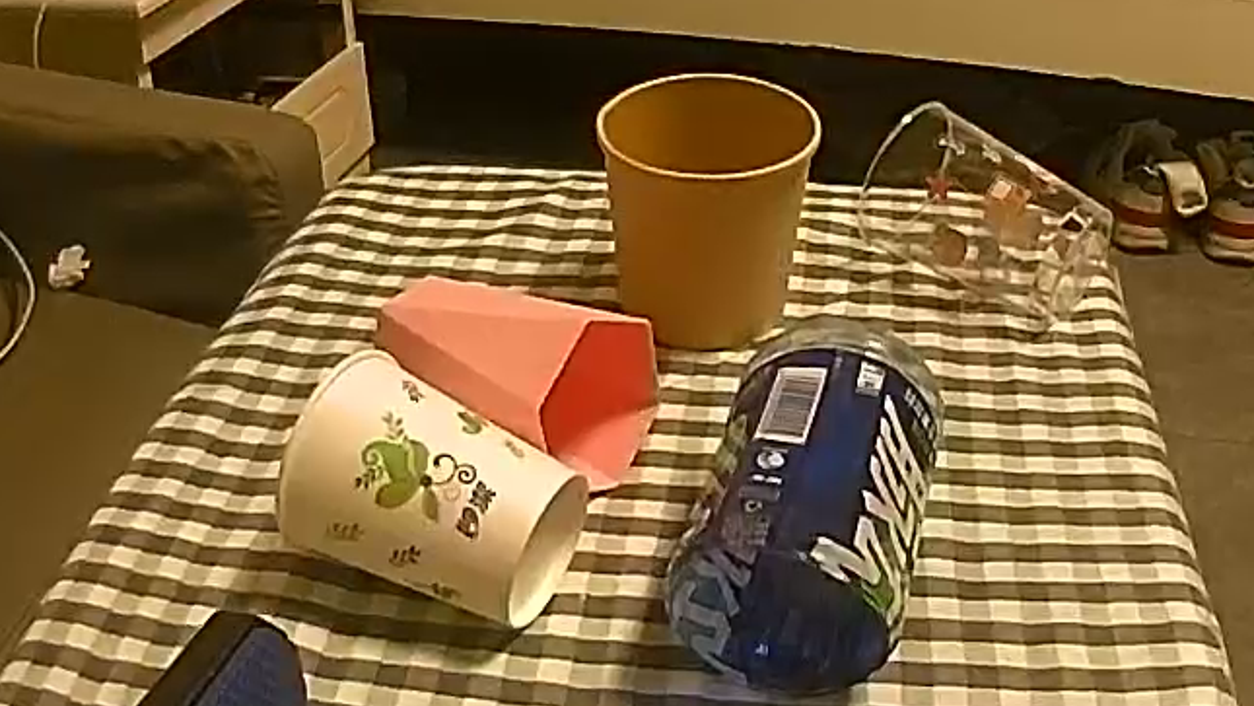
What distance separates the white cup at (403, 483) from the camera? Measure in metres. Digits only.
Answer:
0.338
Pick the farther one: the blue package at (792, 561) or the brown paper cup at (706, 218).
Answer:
brown paper cup
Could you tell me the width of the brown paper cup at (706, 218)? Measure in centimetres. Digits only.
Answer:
7.2
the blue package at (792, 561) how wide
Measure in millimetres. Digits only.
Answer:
62
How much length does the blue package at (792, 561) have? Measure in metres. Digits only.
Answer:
0.120
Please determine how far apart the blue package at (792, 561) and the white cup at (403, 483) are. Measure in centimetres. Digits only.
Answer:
11.8
